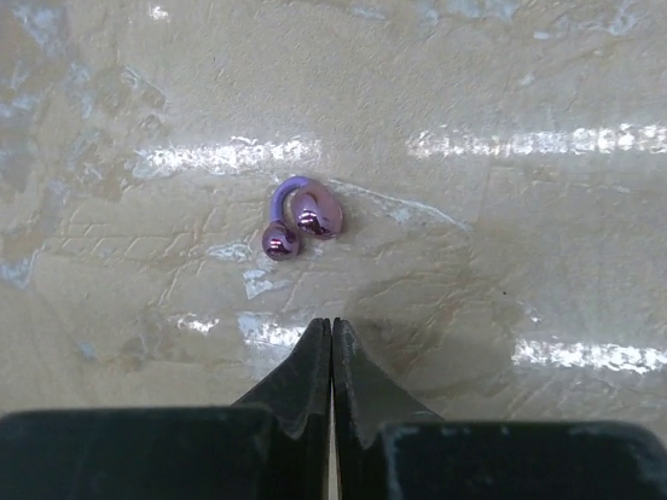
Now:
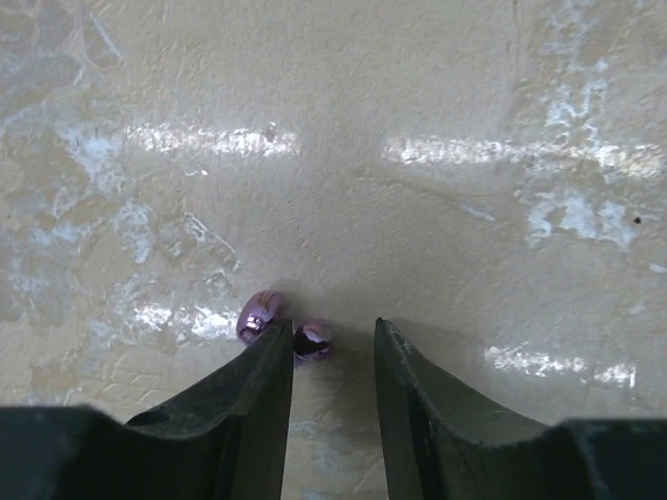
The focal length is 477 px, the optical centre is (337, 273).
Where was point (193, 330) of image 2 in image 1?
[134, 173]
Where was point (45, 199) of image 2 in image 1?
[5, 75]
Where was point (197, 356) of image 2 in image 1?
[138, 199]
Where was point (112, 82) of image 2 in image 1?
out of view
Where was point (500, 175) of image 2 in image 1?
out of view
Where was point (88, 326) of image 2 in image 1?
[47, 187]
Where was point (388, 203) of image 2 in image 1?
[289, 20]
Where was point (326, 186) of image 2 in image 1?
[235, 15]
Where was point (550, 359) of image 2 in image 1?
[450, 145]
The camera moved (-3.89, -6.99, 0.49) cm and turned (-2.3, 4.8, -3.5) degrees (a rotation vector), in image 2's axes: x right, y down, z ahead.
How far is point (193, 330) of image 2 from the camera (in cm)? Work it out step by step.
In image 1: (134, 173)
Lens distortion: small
With the camera's turn undone = (134, 173) rotated by (2.3, -4.8, 3.5) degrees = (90, 134)
Shift in y = 134 - 330 = -196 px
Pixels from centre = 134 - 273 = -139 px
Depth = (focal length · move down - pixels from centre · move ahead) / shift = (477 · (-6.99) - (-139) · 0.49) / (-196) = (-3334.23 - (-68.11)) / (-196) = -3266.12 / (-196) = 16.7 cm
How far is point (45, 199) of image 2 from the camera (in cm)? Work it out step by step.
In image 1: (5, 75)
Lens distortion: small
With the camera's turn undone = (5, 75) rotated by (2.3, -4.8, 3.5) degrees = (-51, 15)
Shift in y = 15 - 199 = -184 px
Pixels from centre = 15 - 273 = -258 px
Depth = (focal length · move down - pixels from centre · move ahead) / shift = (477 · (-6.99) - (-258) · 0.49) / (-184) = (-3334.23 - (-126.42)) / (-184) = -3207.81 / (-184) = 17.4 cm
